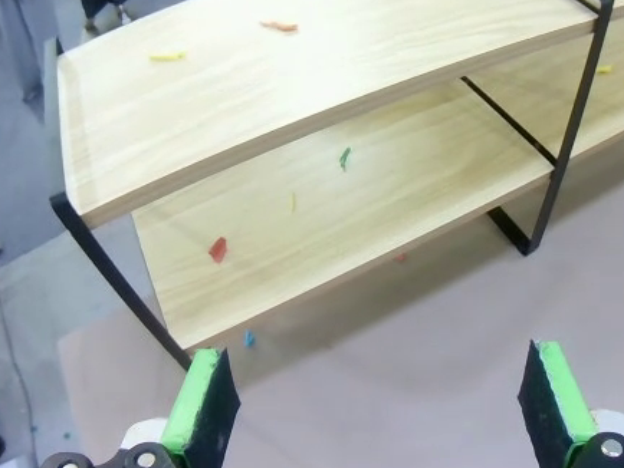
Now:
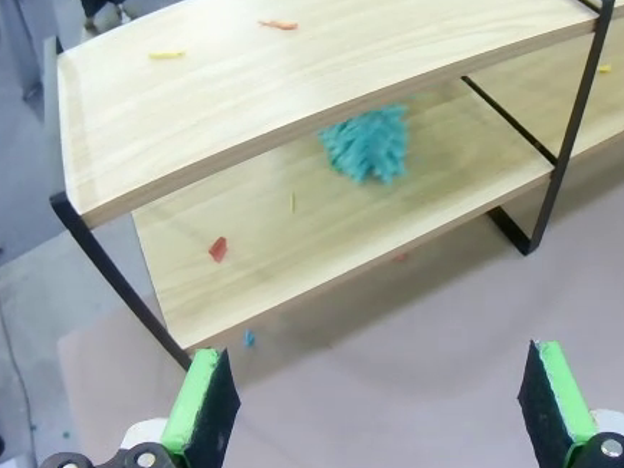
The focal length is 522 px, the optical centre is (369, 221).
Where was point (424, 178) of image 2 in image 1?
[424, 179]
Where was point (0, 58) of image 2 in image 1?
[1, 59]
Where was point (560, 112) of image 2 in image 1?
[559, 113]
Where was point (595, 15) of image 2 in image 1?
[595, 15]
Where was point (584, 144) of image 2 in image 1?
[584, 144]
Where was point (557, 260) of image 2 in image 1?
[557, 260]
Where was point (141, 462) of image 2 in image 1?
on the gripper
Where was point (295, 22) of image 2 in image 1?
[295, 23]
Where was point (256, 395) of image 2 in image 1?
[256, 395]
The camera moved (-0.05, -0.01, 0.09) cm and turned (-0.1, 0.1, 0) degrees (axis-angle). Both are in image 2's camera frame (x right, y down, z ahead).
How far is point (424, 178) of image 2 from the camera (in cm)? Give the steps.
Same point in image 1: (424, 179)
Lens distortion: small
With the camera's turn undone = (424, 179) rotated by (0.1, -0.1, 0) degrees = (423, 178)
Parallax in x = 423 - 424 = -1 px, too small to triangulate
Depth by eye ~ 50.8 cm
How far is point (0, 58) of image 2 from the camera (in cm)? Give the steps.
Same point in image 1: (1, 59)
Lens distortion: too large to triangulate
Depth by eye ~ 262.3 cm
